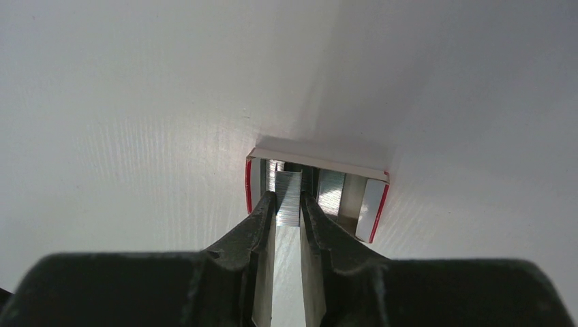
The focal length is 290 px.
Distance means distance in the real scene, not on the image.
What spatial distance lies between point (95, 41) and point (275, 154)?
108mm

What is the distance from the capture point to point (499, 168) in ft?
0.399

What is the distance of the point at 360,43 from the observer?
11.4 cm

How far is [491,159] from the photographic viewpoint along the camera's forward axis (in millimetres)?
121

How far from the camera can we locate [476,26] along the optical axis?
3.96 inches

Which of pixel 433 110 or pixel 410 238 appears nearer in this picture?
pixel 433 110

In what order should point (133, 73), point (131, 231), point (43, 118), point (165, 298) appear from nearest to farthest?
1. point (165, 298)
2. point (133, 73)
3. point (43, 118)
4. point (131, 231)

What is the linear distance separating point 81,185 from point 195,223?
9.3cm

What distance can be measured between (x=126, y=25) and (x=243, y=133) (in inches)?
2.94

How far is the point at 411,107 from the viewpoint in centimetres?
12.0

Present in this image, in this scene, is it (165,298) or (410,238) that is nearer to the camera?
(165,298)

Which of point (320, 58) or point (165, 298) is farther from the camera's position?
point (320, 58)

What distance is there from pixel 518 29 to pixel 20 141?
0.289m

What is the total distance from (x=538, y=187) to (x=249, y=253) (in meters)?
0.124

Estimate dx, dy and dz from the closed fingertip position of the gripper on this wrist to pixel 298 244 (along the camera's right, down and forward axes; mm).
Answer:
(6, 31, 27)

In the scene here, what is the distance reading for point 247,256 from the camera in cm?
7.1

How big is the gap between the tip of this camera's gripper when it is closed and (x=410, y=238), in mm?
67

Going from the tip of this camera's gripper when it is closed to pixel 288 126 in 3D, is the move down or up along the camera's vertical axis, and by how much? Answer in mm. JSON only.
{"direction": "up", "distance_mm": 35}

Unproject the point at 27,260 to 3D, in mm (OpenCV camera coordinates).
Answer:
(-271, 99, 298)

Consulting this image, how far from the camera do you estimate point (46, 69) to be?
16.5 cm

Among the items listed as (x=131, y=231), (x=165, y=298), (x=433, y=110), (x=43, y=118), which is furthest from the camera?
(x=131, y=231)

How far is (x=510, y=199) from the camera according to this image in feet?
0.416

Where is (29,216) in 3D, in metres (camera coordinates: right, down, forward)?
(-0.229, 0.046, 0.253)

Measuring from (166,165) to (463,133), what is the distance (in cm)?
15.6

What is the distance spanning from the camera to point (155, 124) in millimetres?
162

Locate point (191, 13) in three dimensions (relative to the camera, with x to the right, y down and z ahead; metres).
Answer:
(-0.043, -0.065, 0.126)

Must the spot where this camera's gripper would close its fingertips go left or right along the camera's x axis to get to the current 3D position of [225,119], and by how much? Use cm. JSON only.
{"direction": "left", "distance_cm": 3.1}
